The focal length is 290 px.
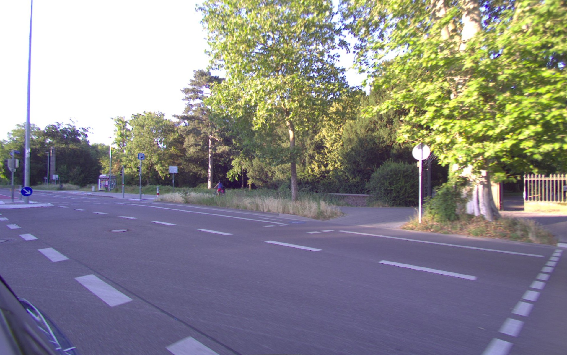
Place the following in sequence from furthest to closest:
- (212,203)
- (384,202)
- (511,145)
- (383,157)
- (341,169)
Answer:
(341,169), (383,157), (384,202), (212,203), (511,145)

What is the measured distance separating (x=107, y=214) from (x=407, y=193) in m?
19.2

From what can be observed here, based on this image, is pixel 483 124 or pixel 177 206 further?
pixel 177 206

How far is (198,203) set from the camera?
19868 millimetres

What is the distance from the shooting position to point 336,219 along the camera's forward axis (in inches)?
528

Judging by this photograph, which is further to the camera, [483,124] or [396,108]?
[396,108]

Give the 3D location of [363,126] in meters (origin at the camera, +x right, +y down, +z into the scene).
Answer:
(8.46, -4.88, 29.65)

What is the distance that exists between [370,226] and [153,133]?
221 feet

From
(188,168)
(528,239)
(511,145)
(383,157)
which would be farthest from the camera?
(188,168)

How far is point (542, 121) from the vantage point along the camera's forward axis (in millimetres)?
7805

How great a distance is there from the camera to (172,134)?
69068 millimetres

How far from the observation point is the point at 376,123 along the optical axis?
1234 inches

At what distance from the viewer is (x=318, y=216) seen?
46.2ft

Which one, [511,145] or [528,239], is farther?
[528,239]

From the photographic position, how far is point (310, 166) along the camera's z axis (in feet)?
128

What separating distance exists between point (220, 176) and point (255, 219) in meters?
63.1

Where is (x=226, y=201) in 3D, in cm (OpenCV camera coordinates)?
(-369, 171, 2053)

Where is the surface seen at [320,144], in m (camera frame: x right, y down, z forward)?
(5.66, -4.27, 40.52)

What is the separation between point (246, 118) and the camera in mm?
17521

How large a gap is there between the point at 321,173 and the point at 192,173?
147 feet

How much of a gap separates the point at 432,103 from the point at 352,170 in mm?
24784

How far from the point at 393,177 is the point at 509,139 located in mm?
13066

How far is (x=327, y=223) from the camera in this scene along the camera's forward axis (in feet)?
40.1
